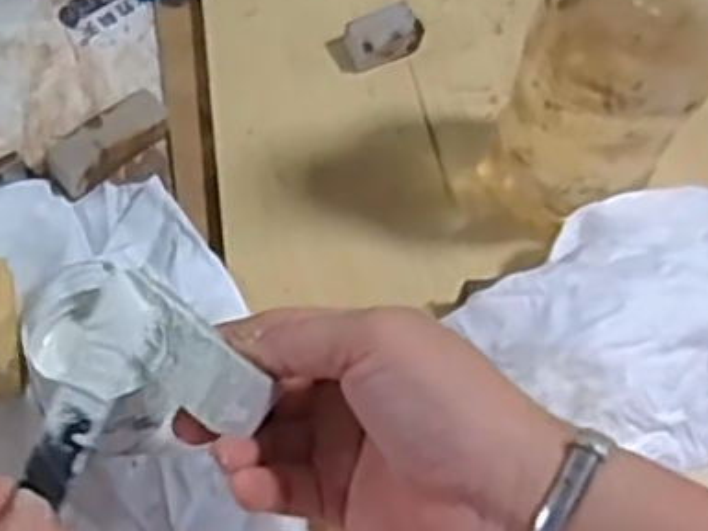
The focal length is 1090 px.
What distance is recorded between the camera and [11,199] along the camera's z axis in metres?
0.54

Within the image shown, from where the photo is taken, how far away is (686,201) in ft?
1.73

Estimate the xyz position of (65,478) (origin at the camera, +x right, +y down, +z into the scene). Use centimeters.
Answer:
(-9.6, 7.1, 35.6)

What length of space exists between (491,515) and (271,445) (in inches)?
3.68

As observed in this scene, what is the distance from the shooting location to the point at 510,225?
55.6 cm

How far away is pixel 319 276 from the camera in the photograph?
0.53 m

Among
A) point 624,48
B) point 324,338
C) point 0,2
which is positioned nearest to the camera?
point 324,338

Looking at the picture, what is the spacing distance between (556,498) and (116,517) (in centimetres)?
22.4

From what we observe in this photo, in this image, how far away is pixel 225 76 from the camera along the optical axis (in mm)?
583

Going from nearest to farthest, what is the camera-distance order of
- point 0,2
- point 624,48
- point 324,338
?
point 324,338, point 624,48, point 0,2

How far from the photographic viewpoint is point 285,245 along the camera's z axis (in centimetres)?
53.8

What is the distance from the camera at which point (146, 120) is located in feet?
1.84

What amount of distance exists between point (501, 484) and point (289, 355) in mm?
78

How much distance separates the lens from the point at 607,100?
0.46 meters

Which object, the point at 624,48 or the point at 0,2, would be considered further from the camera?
the point at 0,2

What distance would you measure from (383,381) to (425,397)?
1.4cm

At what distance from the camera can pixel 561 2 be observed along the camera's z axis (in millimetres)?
448

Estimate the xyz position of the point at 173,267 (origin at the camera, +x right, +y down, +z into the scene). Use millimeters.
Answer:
(-89, 1, 531)

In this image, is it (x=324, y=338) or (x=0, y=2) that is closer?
(x=324, y=338)

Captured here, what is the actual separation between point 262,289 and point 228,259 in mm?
23

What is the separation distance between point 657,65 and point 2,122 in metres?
0.33

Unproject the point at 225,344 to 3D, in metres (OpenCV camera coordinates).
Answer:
(-0.044, 0.027, 0.371)
